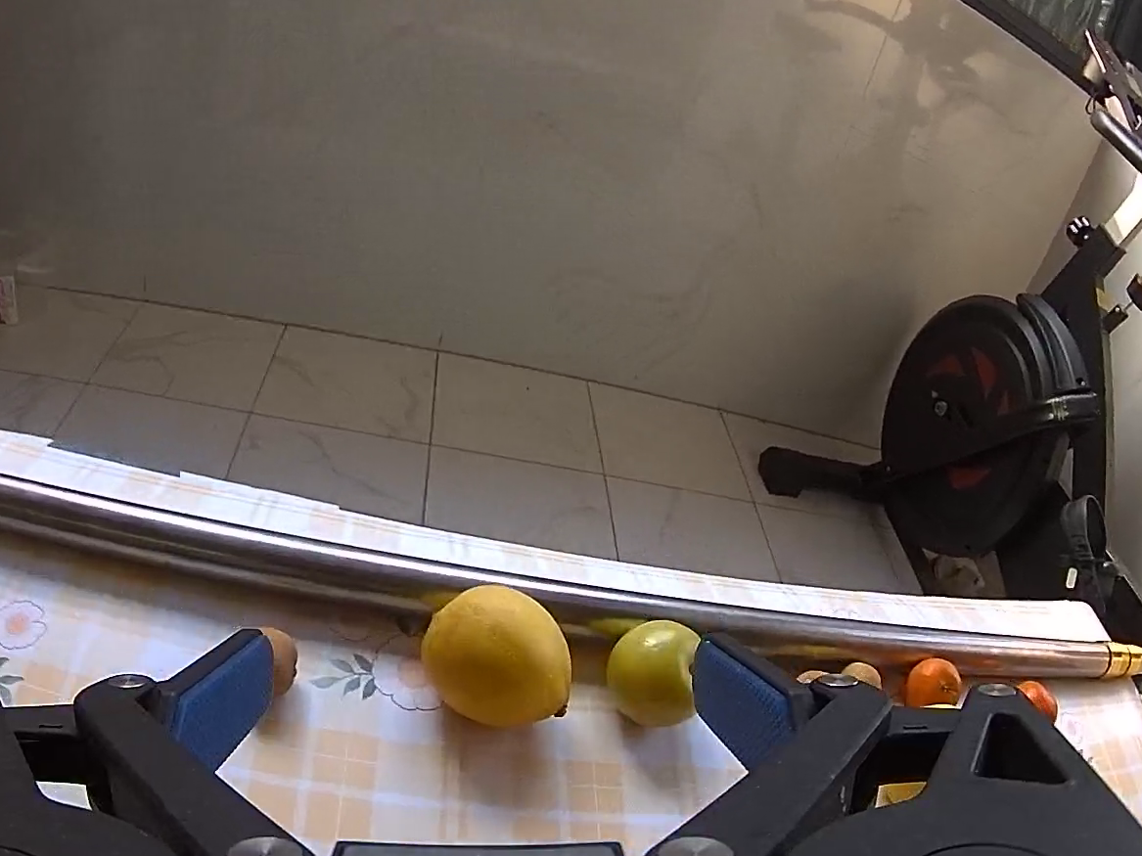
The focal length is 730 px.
Splitting the image down the middle and listing items per half, on which half's list, left or right, does the exercise bike at (995, 409) not appear?
left
If the photo were flipped upside down, which of the exercise bike at (995, 409) or the dimpled yellow citrus at (495, 655) would end up nearer the bottom edge?
the exercise bike
If a robot wrongly reported which side of the exercise bike at (995, 409) the dimpled yellow citrus at (495, 655) is on, what did it report, right or left?
right
If this image loads line by line from the bottom up, which of the exercise bike at (995, 409) or the dimpled yellow citrus at (495, 655) appears on screen first?
the dimpled yellow citrus
If someone said the dimpled yellow citrus at (495, 655) is farther from the camera than the exercise bike at (995, 409), would they be wrong or right?
wrong
